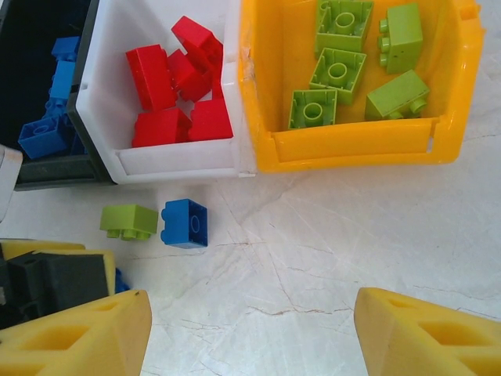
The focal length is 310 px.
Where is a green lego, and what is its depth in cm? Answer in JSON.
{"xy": [127, 222], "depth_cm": 23.2}
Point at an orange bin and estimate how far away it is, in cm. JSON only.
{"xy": [277, 62], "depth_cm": 24.1}
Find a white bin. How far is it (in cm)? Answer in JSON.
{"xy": [127, 25], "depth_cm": 25.9}
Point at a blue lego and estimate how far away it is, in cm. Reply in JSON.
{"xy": [185, 217], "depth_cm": 21.9}
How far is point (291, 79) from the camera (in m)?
0.254
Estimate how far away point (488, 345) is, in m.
0.060
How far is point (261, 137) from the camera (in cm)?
19.3
